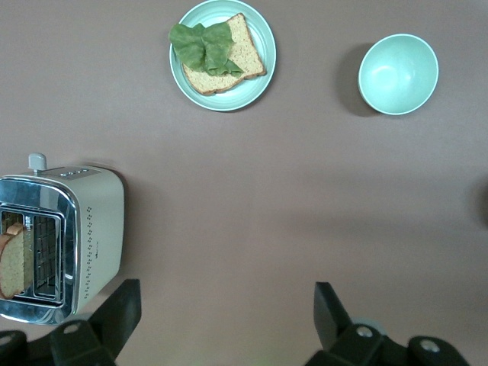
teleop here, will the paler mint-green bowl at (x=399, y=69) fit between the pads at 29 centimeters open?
Yep
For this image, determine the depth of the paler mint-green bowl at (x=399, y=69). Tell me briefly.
Looking through the camera, the paler mint-green bowl at (x=399, y=69) is about 21.6 inches away.
